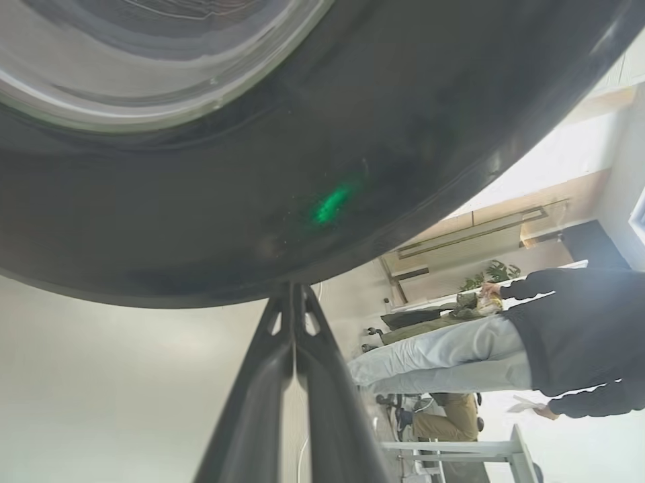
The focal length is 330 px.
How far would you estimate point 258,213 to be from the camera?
159 millimetres

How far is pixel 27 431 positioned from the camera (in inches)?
14.93

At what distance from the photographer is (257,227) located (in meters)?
0.158

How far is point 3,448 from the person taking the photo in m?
0.344

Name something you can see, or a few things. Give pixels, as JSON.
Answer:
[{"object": "person", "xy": [597, 335]}]

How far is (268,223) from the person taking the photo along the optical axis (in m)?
0.159

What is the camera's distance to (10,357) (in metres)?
0.382

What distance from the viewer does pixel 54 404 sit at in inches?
16.81

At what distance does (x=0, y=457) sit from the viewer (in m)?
0.337
